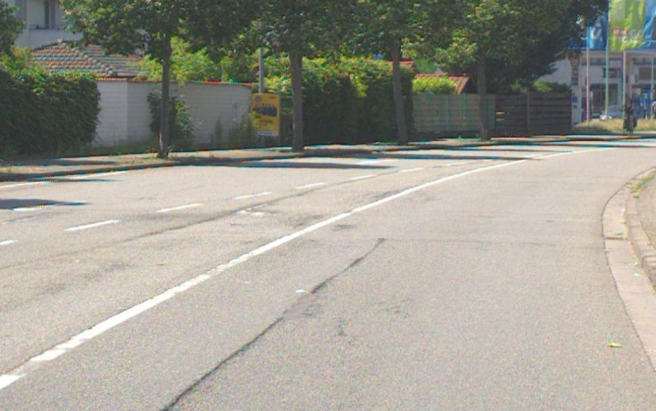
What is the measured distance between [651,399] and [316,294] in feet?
25.5

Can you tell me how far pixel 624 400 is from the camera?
15513mm

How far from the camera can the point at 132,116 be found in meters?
75.6

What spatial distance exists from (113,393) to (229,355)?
2.40m

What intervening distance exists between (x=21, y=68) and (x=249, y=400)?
53.3 metres

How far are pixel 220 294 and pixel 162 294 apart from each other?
0.52 m

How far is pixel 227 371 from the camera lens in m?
16.7

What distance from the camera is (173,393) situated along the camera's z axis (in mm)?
15368

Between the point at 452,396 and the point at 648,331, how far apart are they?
4806 millimetres

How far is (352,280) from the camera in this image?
82.2 feet

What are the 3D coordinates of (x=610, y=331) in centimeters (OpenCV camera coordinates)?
(193, 86, 2002)

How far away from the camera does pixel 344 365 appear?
17.2 metres

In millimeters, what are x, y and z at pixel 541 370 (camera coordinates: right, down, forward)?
(1241, 953, 17038)

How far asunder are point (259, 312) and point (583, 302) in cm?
300

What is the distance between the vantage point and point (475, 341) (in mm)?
19048

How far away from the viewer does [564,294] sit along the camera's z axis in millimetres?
23740

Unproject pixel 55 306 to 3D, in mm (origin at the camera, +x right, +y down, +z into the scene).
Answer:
(-1991, 730, 21441)

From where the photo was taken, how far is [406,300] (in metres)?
22.8
